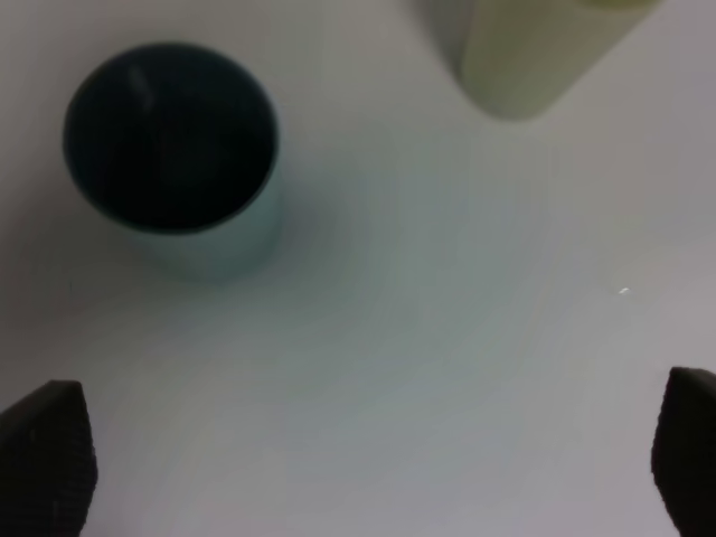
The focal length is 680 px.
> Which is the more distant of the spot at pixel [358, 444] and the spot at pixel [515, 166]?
The spot at pixel [515, 166].
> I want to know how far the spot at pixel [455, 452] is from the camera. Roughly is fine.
31 cm.
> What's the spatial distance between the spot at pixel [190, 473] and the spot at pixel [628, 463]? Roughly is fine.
20 cm.
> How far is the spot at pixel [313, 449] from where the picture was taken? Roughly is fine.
30 cm.
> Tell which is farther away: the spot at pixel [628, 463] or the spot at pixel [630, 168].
The spot at pixel [630, 168].
